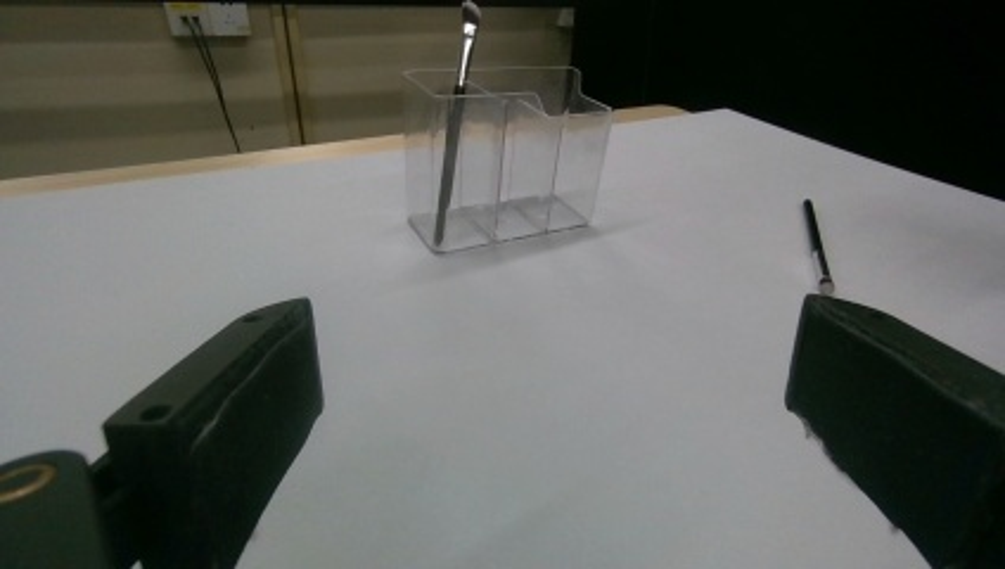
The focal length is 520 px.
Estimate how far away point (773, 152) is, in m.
0.559
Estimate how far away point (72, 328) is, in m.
0.251
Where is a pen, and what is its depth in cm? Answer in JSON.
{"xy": [826, 278], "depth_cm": 33.7}
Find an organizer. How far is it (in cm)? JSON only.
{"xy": [515, 193], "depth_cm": 33.2}
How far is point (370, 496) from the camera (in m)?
0.190
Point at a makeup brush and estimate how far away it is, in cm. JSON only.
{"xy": [451, 164], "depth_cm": 30.0}
